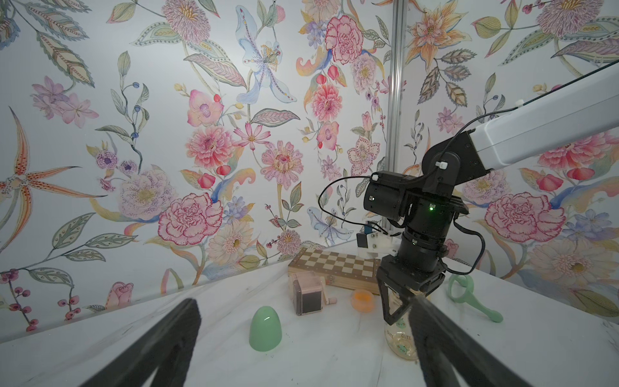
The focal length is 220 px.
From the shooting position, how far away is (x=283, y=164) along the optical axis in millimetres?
705

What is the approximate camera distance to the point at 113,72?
470 mm

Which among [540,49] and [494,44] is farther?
[494,44]

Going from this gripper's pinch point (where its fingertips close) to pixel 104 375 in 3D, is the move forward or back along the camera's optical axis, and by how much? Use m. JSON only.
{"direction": "back", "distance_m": 0.040}

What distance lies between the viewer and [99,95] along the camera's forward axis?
1.513 ft

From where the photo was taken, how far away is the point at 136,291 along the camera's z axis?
0.529m

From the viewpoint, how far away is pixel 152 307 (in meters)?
0.482

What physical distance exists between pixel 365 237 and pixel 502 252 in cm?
51.7

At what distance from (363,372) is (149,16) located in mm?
791

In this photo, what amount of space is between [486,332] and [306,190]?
550 millimetres

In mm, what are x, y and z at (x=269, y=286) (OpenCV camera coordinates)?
(-95, 233, 554)

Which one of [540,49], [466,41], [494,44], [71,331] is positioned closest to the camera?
[71,331]

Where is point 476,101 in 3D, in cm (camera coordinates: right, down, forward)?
(51.7, -25.0, 65.9)

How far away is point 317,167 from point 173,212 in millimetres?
456

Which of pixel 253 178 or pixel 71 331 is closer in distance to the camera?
pixel 71 331

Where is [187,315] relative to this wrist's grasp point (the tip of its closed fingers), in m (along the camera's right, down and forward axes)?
(-0.046, -0.004, -0.011)

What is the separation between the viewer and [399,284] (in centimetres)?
31.4

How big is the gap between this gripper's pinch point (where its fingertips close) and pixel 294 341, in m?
0.366

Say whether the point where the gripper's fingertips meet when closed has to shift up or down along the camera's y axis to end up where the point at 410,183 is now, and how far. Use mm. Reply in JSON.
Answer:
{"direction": "up", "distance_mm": 58}

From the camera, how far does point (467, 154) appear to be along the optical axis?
263 mm

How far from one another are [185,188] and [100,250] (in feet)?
0.703

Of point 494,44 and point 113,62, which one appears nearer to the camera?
point 113,62

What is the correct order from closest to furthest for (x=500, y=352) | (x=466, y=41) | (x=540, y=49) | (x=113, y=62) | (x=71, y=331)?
(x=500, y=352), (x=71, y=331), (x=113, y=62), (x=540, y=49), (x=466, y=41)

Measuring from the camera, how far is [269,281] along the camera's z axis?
22.63 inches

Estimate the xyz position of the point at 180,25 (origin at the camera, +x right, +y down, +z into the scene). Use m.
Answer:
(-0.305, -0.369, 0.522)

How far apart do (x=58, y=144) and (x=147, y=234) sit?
0.239m

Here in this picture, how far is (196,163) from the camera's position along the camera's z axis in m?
0.575
